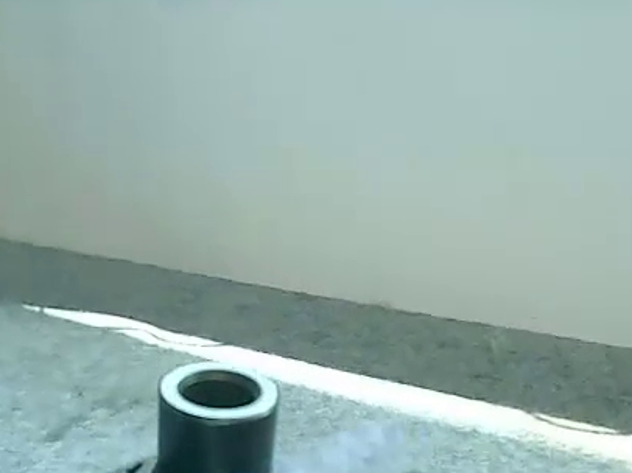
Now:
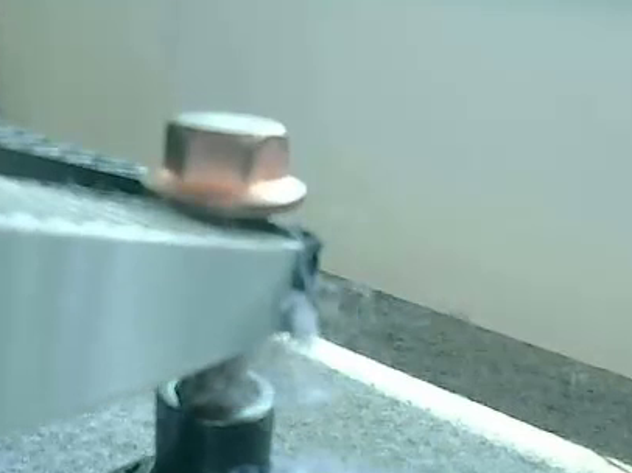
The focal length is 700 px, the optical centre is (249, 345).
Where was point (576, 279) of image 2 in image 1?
[480, 249]
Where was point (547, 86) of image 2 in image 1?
[415, 72]
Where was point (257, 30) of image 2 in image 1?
[136, 62]
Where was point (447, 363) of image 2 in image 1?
[374, 351]
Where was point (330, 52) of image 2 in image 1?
[209, 72]
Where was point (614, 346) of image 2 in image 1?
[527, 306]
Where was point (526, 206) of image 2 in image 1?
[421, 188]
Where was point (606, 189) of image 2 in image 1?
[489, 159]
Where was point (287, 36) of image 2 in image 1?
[165, 64]
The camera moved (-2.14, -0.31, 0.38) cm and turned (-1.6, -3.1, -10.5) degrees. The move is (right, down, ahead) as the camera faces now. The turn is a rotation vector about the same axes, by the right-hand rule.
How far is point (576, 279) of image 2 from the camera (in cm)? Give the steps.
Match in image 1: (480, 249)
Lens distortion: small
With the camera's turn undone = (480, 249) rotated by (1.6, 3.1, 10.5) degrees = (539, 275)
Parallax in x = 539 - 576 = -37 px
Pixels from centre = 539 - 249 = 290 px
Depth = (focal length * move right - pixels from centre * move ahead) / parallax = (700 * (-2.14) - 290 * 0.38) / (-37) = (-1498 - 110.2) / (-37) = -1608.2 / (-37) = 43.5 cm
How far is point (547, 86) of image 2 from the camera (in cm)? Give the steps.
Match in image 1: (415, 72)
Lens distortion: small
With the camera's turn undone = (415, 72) rotated by (1.6, 3.1, 10.5) degrees = (508, 84)
Parallax in x = 508 - 547 = -39 px
Pixels from centre = 508 - 249 = 259 px
Depth = (focal length * move right - pixels from centre * move ahead) / parallax = (700 * (-2.14) - 259 * 0.38) / (-39) = (-1498 - 98.42) / (-39) = -1596.42 / (-39) = 40.9 cm
